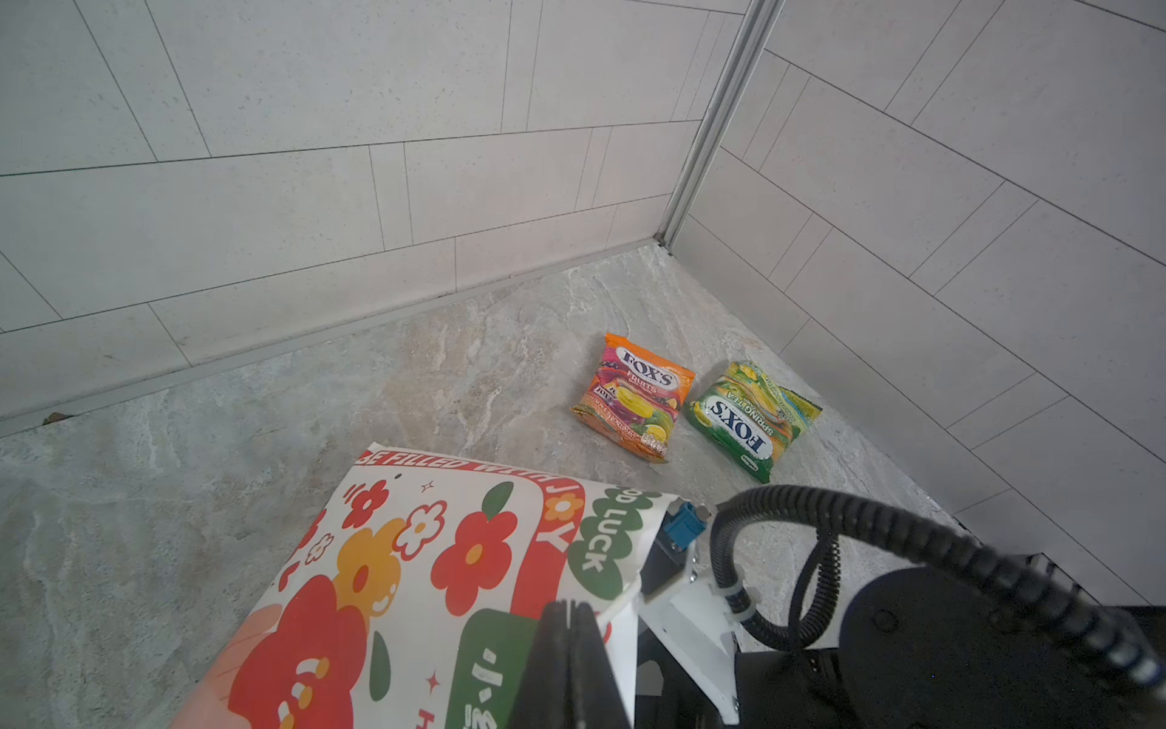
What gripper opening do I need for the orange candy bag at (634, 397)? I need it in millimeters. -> About 120 mm.
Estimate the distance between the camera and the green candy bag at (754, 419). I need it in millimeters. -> The green candy bag at (754, 419) sits about 546 mm away.
